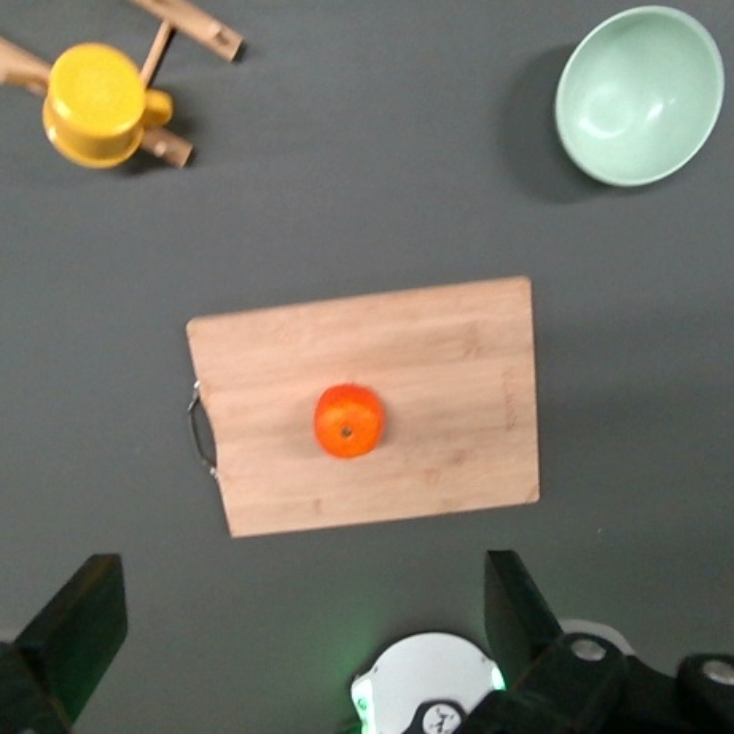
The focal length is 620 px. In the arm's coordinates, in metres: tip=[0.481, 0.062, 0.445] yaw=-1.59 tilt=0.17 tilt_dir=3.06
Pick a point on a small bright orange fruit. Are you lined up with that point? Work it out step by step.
Small bright orange fruit: at (349, 408)
Where the gripper would land: (339, 303)
Error right in the image ≈ 0.009 m
Error up in the image ≈ -0.088 m
Image right, in the arm's axes = (cos(yaw), sin(yaw)) = (cos(-1.59), sin(-1.59)) = (-0.019, -1.000)
Image up, in the arm's axes = (-sin(yaw), cos(yaw)) = (1.000, -0.019)
Move = error right × image right + error up × image up = 0.009 × (-0.019, -1.000) + (-0.088) × (1.000, -0.019) = (-0.088, -0.007) m
New position = tip + move = (0.481, 0.062) + (-0.088, -0.007) = (0.393, 0.055) m
Distance to move = √((-0.088)² + (-0.007)²) = 0.088 m
Lined up (within 0.02 m)? 0.088 ≥ 0.02, so no
